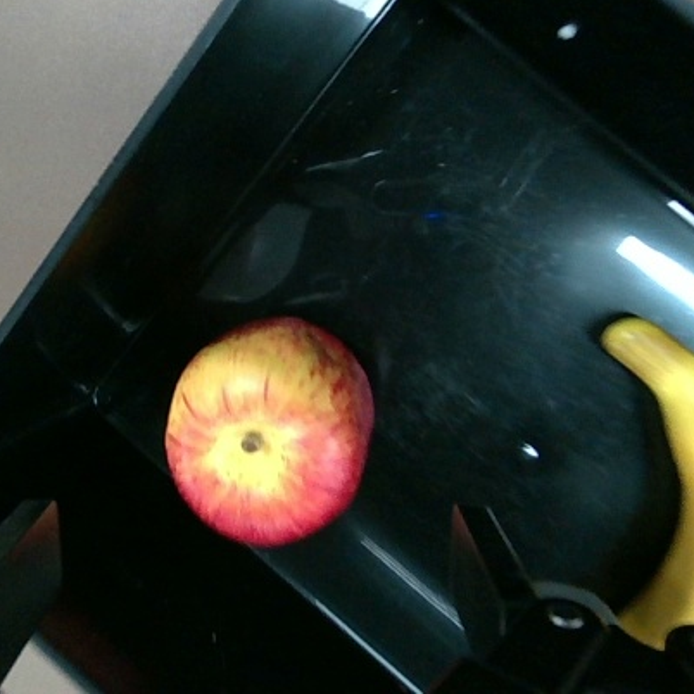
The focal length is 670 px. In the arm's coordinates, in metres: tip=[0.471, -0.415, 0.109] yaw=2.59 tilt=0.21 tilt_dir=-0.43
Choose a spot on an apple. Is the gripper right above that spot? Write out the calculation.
Apple: pixel (271, 429)
Where the gripper would land: (290, 475)
Error right in the image ≈ -0.005 m
Error up in the image ≈ 0.014 m
Image right, in the arm's axes = (cos(yaw), sin(yaw)) = (cos(2.59), sin(2.59)) = (-0.852, 0.524)
Image up, in the arm's axes = (-sin(yaw), cos(yaw)) = (-0.524, -0.852)
Move = error right × image right + error up × image up = -0.005 × (-0.852, 0.524) + 0.014 × (-0.524, -0.852) = (-0.003, -0.015) m
Goal = tip + move = (0.471, -0.415) + (-0.003, -0.015) = (0.468, -0.430) m
Length of the move = √((-0.003)² + (-0.015)²) = 0.015 m
Lined up (within 0.02 m)? 0.015 < 0.02, so yes
